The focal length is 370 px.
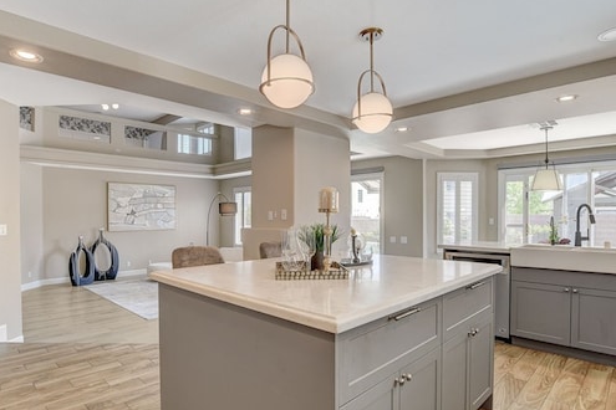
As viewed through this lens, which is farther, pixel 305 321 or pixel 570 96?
pixel 570 96

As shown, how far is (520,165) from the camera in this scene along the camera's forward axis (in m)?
6.71

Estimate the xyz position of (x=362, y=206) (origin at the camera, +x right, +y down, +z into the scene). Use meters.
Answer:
(1.13, 0.05, 7.76)

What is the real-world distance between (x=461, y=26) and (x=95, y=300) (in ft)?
19.8

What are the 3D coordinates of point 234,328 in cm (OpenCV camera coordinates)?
(-33, 55, 162)

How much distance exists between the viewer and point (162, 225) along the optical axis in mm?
8870

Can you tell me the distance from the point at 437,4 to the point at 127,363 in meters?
3.61

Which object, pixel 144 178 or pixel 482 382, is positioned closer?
pixel 482 382

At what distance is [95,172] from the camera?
25.7ft

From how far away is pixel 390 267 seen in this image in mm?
2392

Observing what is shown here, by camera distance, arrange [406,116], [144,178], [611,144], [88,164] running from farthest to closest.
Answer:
[144,178]
[88,164]
[611,144]
[406,116]

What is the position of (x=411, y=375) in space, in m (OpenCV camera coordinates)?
(0.46, 0.76, 1.64)

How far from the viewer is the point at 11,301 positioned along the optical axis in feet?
12.3

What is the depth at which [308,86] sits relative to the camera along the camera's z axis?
79.4 inches

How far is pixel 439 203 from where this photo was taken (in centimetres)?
703

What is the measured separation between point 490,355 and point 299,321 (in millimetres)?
1765

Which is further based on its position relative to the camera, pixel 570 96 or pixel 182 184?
pixel 182 184

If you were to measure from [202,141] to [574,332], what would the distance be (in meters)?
8.64

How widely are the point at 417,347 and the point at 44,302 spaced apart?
5975 millimetres

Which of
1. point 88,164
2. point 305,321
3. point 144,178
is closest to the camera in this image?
point 305,321

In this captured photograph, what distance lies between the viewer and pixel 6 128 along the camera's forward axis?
12.4 ft

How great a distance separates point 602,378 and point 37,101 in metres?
5.78

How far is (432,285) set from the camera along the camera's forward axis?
1.79 meters
